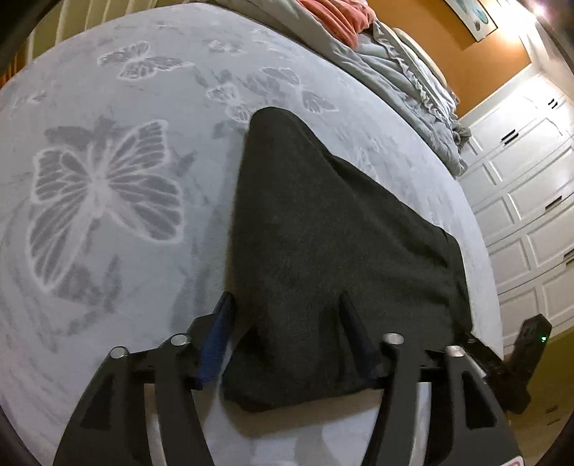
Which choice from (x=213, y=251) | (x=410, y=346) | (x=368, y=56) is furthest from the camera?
(x=368, y=56)

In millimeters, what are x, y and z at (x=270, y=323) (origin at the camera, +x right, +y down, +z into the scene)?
(-10, 44, 111)

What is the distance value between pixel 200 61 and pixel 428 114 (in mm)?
1289

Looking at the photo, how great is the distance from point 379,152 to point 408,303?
27.2 cm

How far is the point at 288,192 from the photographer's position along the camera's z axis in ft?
0.51

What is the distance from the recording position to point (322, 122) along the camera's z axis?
0.910 feet

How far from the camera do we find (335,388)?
11.5 centimetres

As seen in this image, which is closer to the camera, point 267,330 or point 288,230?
point 267,330

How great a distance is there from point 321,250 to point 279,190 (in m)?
0.05

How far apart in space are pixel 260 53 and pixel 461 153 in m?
2.10

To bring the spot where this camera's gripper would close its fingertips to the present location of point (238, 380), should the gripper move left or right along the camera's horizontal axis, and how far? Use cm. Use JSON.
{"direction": "left", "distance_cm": 2.7}

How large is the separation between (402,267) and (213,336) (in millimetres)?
184

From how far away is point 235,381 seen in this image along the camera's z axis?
0.316 ft

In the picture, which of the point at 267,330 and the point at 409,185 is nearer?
the point at 267,330

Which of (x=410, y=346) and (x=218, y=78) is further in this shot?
(x=218, y=78)

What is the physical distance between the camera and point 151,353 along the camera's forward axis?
0.213ft

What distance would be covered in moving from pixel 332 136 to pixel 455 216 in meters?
0.55

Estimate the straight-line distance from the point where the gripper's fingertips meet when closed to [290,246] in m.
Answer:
0.03

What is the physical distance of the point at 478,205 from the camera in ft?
4.31

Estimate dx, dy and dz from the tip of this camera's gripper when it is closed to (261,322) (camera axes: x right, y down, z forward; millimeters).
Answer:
(-14, 9, -19)

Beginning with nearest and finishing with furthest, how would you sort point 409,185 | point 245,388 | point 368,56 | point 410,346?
point 410,346, point 245,388, point 409,185, point 368,56

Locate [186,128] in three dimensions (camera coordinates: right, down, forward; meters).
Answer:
(-0.082, -0.089, 0.149)

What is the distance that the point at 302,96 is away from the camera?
28.9 cm

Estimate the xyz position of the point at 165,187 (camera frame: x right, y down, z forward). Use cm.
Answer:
(-7.8, -3.3, 12.3)

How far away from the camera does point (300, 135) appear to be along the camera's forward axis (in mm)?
193

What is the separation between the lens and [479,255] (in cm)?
62.3

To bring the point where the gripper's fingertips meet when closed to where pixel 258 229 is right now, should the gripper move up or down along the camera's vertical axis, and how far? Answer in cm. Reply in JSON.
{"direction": "up", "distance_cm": 4.1}
